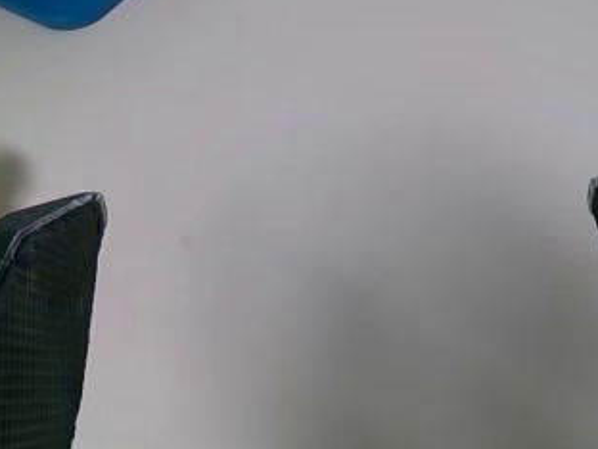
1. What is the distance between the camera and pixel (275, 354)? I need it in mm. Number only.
205
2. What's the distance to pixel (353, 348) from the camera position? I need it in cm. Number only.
21
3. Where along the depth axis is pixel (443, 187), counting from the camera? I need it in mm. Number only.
239
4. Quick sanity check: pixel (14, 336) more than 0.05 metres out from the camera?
Yes
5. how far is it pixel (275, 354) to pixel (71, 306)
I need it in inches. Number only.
5
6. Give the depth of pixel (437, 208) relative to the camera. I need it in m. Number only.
0.23
